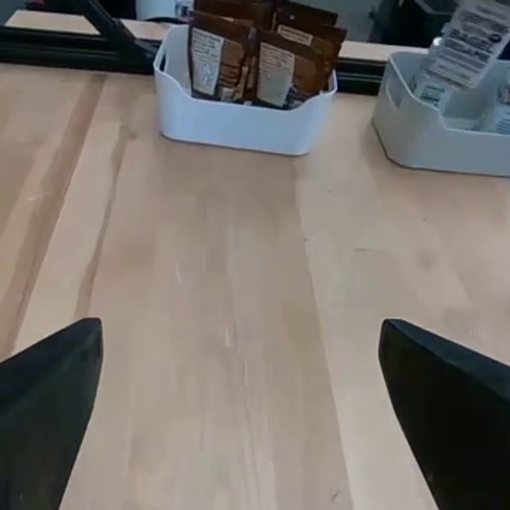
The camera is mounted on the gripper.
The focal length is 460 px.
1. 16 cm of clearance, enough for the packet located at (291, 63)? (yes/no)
Yes
